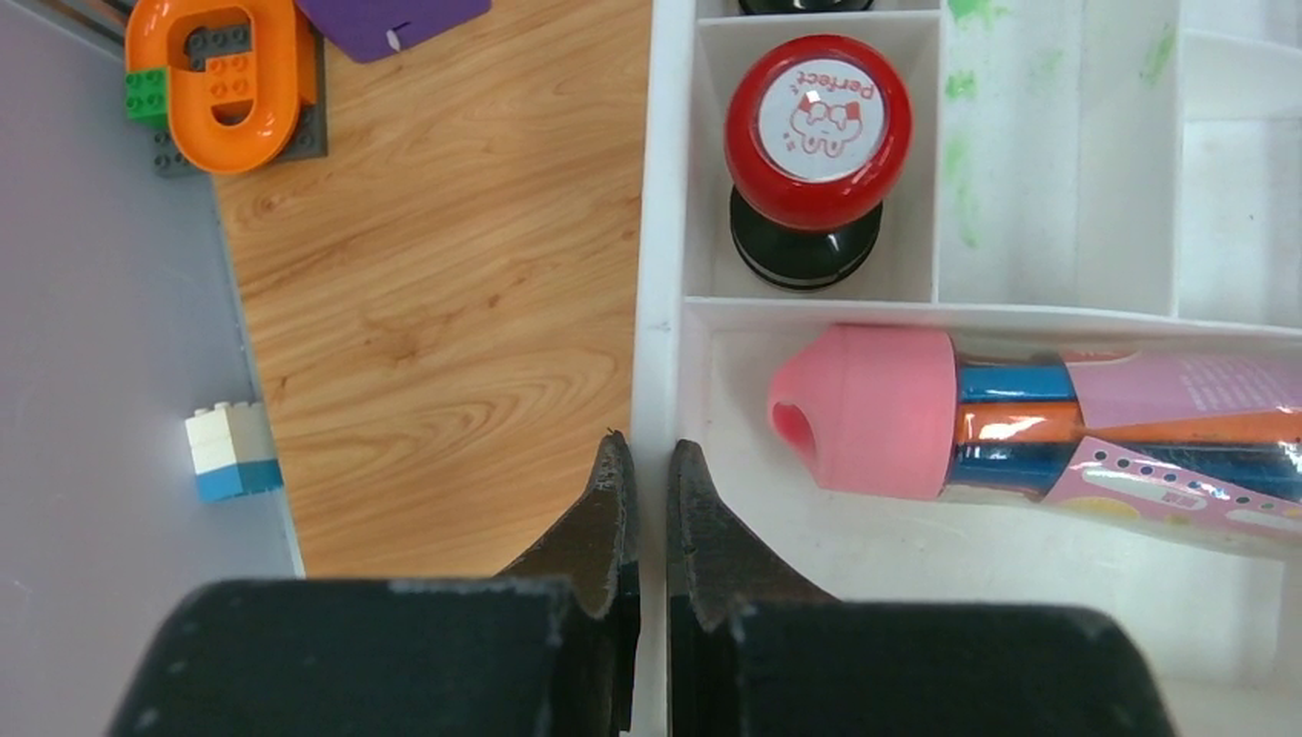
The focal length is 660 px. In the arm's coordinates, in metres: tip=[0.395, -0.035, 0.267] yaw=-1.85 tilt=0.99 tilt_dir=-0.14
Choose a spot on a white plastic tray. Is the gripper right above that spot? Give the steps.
White plastic tray: at (660, 231)
Spot straight below the gripper: (738, 439)
Offset right in the image ~ 0.003 m
Offset up in the image ~ 0.047 m
Image right, in the arm's axes = (cos(yaw), sin(yaw)) = (cos(-1.85), sin(-1.85)) = (-0.276, -0.961)
Image up, in the arm's axes = (-sin(yaw), cos(yaw)) = (0.961, -0.276)
Move = offset right * image right + offset up * image up = 0.003 * (-0.276, -0.961) + 0.047 * (0.961, -0.276) = (0.044, -0.016) m
New position = tip + move = (0.395, -0.035) + (0.044, -0.016) = (0.439, -0.051) m
Distance to move = sqrt(0.044**2 + (-0.016)**2) = 0.047 m
Lined up (within 0.02 m)? 0.047 >= 0.02, so no
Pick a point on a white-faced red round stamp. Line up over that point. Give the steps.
White-faced red round stamp: at (817, 111)
Spot straight below the gripper: (738, 439)
Offset right in the image ~ 0.035 m
Offset up in the image ~ 0.064 m
Image right, in the arm's axes = (cos(yaw), sin(yaw)) = (cos(-1.85), sin(-1.85)) = (-0.276, -0.961)
Image up, in the arm's axes = (-sin(yaw), cos(yaw)) = (0.961, -0.276)
Move = offset right * image right + offset up * image up = 0.035 * (-0.276, -0.961) + 0.064 * (0.961, -0.276) = (0.052, -0.051) m
New position = tip + move = (0.395, -0.035) + (0.052, -0.051) = (0.447, -0.086) m
Distance to move = sqrt(0.052**2 + (-0.051)**2) = 0.073 m
Lined up to begin with (within 0.02 m)? 0.073 >= 0.02, so no
